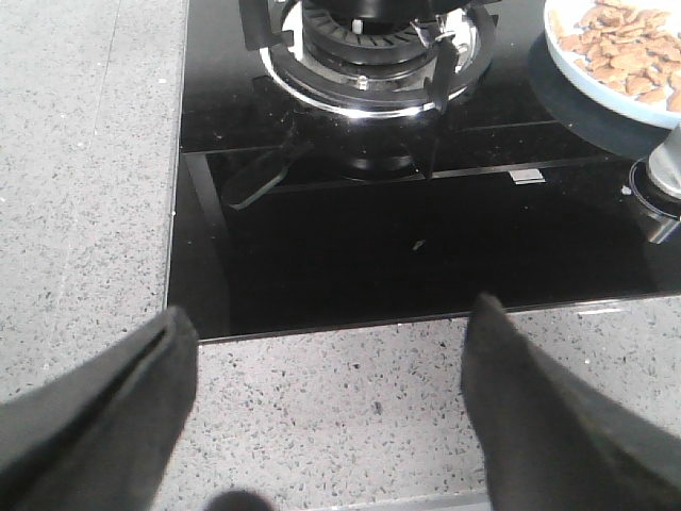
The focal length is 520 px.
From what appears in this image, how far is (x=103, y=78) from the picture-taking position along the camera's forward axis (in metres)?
0.403

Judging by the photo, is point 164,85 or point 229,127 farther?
point 164,85

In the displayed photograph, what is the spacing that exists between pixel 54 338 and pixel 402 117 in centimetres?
25.7

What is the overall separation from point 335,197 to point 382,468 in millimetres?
161

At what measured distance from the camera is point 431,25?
0.334 meters

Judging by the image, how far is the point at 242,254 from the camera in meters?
0.310

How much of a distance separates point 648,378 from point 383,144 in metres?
0.207

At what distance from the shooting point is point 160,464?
96 mm

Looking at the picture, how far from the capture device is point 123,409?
0.262 ft

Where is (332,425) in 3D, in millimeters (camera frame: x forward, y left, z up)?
(256, 4, -95)

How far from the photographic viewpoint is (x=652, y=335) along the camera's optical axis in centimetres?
28.2

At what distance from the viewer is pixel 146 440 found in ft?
0.291

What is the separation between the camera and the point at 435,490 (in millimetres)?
240

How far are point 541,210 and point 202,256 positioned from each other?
209 mm

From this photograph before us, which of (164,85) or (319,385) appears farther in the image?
(164,85)

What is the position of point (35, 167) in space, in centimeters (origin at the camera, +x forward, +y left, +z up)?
(35.1, 20.4, 4.3)

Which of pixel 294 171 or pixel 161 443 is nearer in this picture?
pixel 161 443

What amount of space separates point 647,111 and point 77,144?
386 mm

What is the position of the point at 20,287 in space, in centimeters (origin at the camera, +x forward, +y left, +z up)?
(30.0, 18.3, -3.2)

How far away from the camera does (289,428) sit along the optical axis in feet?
0.838

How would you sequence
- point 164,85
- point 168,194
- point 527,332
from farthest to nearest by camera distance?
point 164,85, point 168,194, point 527,332

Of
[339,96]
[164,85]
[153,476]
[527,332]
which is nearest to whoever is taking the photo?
[153,476]

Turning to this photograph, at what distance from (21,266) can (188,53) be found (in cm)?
20.5
